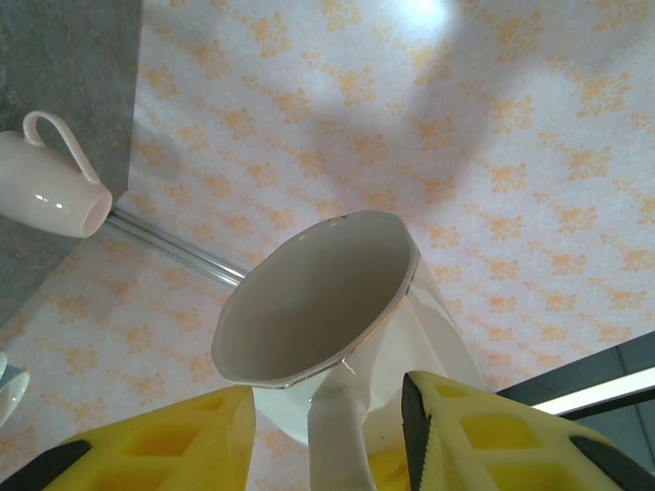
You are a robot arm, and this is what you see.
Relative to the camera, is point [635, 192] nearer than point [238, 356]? No.
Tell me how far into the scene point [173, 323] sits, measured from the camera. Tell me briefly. Looks like 76.4 cm.
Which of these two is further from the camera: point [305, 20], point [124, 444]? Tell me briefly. It's point [305, 20].
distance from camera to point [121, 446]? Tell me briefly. It's roughly 6.6 cm from the lens.
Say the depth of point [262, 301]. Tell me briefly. Looks like 17.4 cm.
